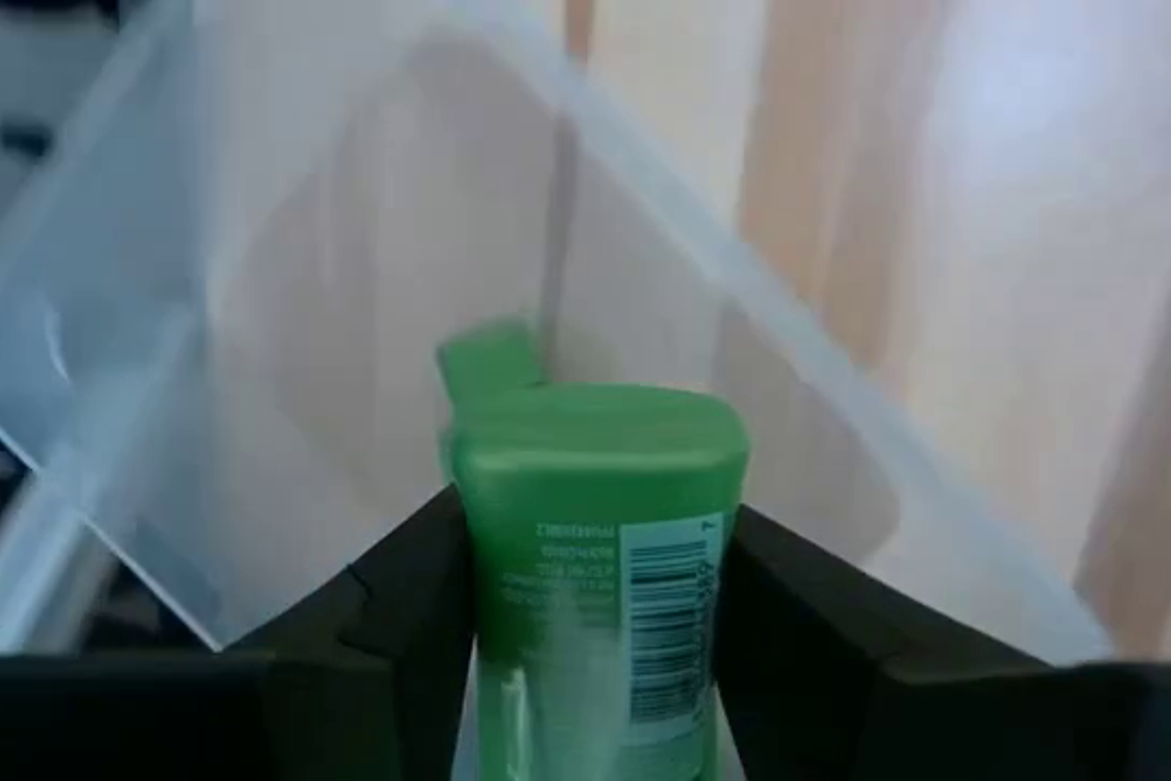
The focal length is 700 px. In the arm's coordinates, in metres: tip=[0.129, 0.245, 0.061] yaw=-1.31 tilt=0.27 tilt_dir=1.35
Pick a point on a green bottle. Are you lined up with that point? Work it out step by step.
Green bottle: at (597, 541)
Going straight down, the gripper lands at: (586, 513)
Offset right in the picture ≈ 0.005 m
Offset up in the picture ≈ 0.009 m (measured parallel to the ground, though from here the point appears below the landing spot)
Picture right, in the arm's axes = (cos(yaw), sin(yaw)) = (cos(-1.31), sin(-1.31)) = (0.258, -0.966)
Picture up, in the arm's axes = (-sin(yaw), cos(yaw)) = (0.966, 0.258)
Move = offset right × picture right + offset up × picture up = 0.005 × (0.258, -0.966) + 0.009 × (0.966, 0.258) = (0.010, -0.003) m
New position = tip + move = (0.129, 0.245) + (0.010, -0.003) = (0.139, 0.242) m
Distance to move = √(0.010² + (-0.003)²) = 0.010 m
Lined up (within 0.02 m)? 0.010 < 0.02, so yes
